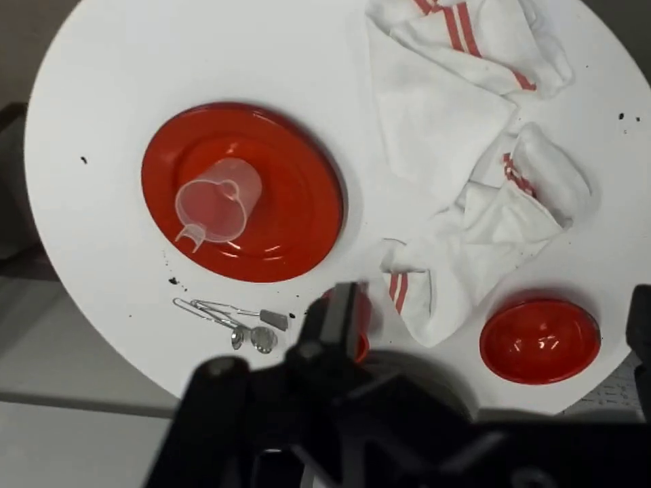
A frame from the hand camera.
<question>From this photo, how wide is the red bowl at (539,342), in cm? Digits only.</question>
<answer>16.3</answer>
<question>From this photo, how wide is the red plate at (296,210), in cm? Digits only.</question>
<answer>25.7</answer>
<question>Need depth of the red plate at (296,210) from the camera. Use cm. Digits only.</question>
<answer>65.7</answer>
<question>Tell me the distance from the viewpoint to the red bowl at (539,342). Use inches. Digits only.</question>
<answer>28.5</answer>
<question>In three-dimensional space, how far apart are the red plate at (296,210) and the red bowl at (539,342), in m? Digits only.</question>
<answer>0.395</answer>
